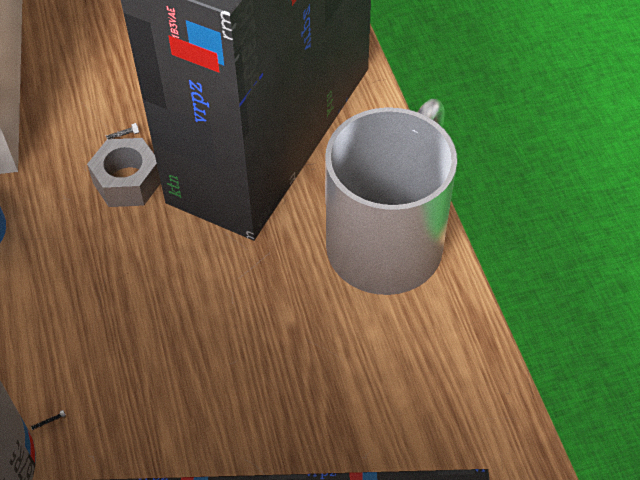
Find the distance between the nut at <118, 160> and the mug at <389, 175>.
Approx. 17.4 centimetres
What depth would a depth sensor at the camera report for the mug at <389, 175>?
Approx. 62.7 centimetres
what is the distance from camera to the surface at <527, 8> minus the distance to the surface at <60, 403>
Approx. 138.2 centimetres
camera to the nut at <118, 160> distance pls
Approx. 65.9 centimetres
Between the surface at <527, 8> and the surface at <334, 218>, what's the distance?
Approx. 149.1 centimetres
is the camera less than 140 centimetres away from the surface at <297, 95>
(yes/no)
Yes
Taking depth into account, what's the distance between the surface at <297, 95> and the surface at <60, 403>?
Approx. 22.1 centimetres
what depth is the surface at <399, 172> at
Approx. 62.3 centimetres
